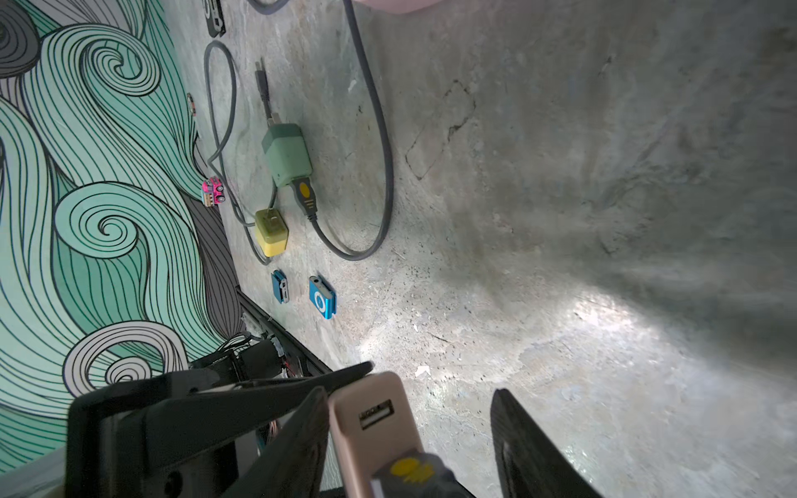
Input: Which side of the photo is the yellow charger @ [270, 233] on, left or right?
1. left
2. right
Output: 1
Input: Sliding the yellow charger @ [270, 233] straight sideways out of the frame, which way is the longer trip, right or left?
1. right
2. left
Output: 1
